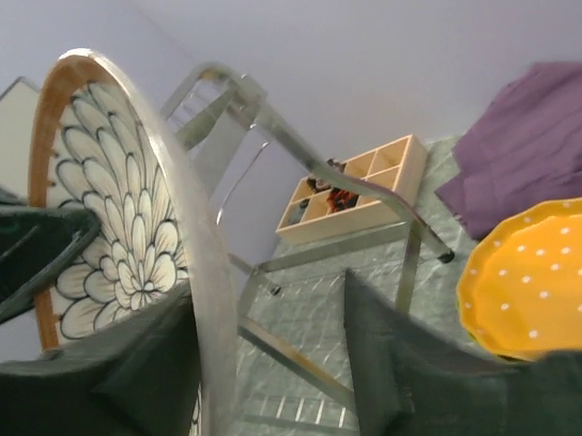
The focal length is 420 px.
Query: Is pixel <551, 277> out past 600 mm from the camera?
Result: no
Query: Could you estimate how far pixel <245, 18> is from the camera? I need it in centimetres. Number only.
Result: 78.7
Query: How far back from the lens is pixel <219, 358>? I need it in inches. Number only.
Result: 4.2
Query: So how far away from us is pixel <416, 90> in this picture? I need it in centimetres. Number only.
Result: 74.2
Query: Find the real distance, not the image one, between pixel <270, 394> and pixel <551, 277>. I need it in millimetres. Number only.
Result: 448
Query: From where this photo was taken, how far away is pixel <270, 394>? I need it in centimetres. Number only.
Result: 67.3
